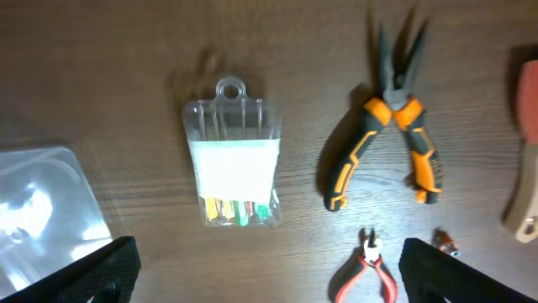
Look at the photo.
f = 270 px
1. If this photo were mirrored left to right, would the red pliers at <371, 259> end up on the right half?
no
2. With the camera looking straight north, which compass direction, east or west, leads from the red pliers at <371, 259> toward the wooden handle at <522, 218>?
east
